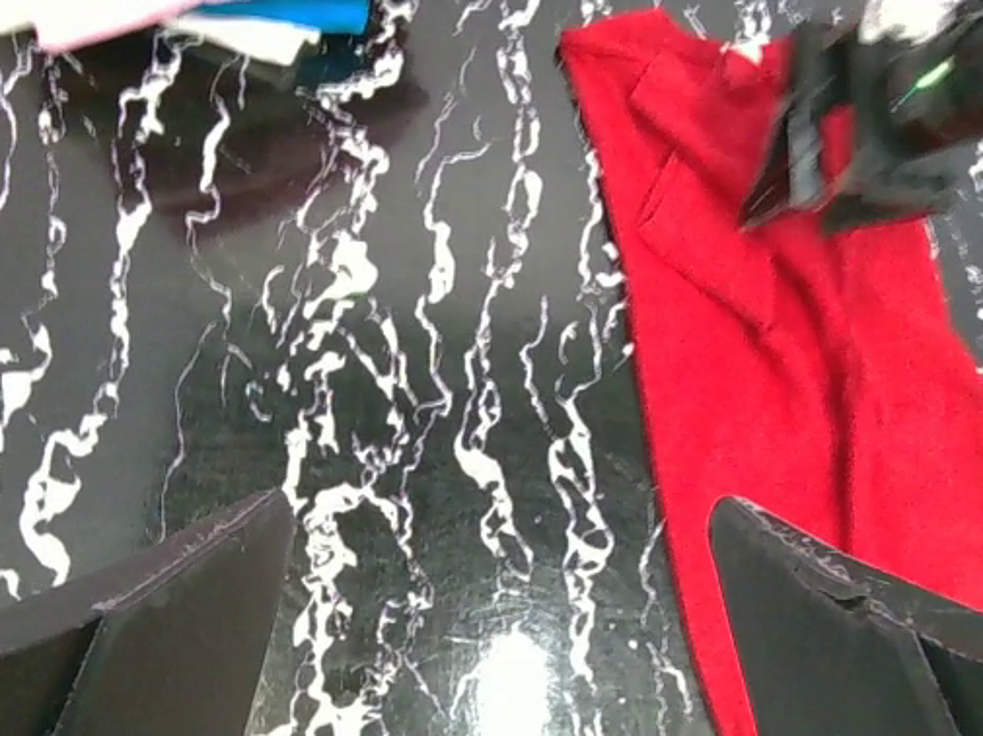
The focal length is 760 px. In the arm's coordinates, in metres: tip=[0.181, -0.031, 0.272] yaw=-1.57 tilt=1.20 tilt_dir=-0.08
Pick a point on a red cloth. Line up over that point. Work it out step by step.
Red cloth: pixel (812, 388)
Going straight down, the gripper lands at: (401, 616)
Offset right in the image: about 0.250 m
Offset up in the image: about 0.147 m
Image right, in the arm's axes = (cos(yaw), sin(yaw)) = (cos(-1.57), sin(-1.57)) = (0.001, -1.000)
Image up, in the arm's axes = (-sin(yaw), cos(yaw)) = (1.000, 0.001)
Move = offset right * image right + offset up * image up = 0.250 * (0.001, -1.000) + 0.147 * (1.000, 0.001) = (0.147, -0.250) m
New position = tip + move = (0.181, -0.031) + (0.147, -0.250) = (0.328, -0.281) m
Distance to move = sqrt(0.147^2 + (-0.250)^2) = 0.290 m
Lined up to begin with (within 0.02 m)? 0.290 >= 0.02, so no
